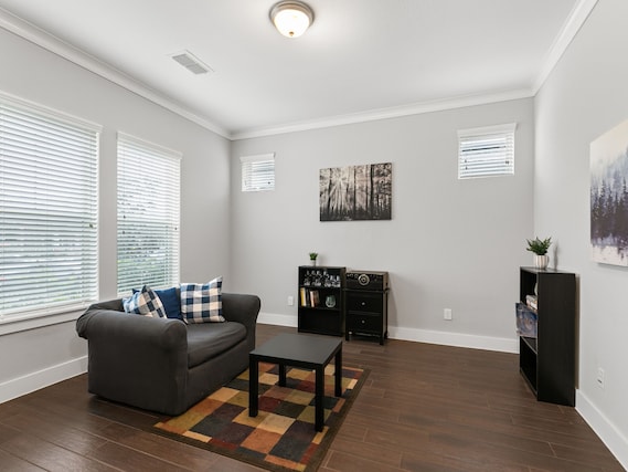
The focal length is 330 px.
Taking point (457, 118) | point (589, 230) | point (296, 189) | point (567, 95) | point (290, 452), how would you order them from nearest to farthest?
point (290, 452) < point (589, 230) < point (567, 95) < point (457, 118) < point (296, 189)

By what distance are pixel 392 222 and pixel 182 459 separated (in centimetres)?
335

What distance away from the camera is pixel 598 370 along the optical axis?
2.23 meters

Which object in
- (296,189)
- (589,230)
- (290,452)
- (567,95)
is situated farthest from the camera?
(296,189)

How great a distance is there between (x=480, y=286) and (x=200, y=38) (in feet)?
12.8

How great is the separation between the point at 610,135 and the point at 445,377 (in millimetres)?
2278

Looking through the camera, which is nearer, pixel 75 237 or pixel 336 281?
pixel 75 237

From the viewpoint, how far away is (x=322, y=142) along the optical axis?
468cm

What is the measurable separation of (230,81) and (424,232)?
2.90 m

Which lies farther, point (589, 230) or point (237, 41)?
point (237, 41)

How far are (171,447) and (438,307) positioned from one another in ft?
10.6

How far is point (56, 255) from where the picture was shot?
286cm

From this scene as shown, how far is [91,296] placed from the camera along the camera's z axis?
3.14 m

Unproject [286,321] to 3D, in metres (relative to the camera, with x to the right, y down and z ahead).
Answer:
(-0.41, 1.27, 4.85)

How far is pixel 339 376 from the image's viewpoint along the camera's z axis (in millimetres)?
2630

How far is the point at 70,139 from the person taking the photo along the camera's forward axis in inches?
117

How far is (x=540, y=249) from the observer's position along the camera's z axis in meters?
2.92

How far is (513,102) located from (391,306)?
2820 millimetres

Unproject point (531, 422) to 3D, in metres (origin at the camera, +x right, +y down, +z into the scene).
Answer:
(1.53, 1.31, 2.31)

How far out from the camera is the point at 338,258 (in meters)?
4.58

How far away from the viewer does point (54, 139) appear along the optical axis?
2.85 m

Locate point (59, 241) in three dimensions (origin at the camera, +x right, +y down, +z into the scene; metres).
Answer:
(-2.27, 0.05, 2.88)

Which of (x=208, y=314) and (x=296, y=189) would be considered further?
(x=296, y=189)
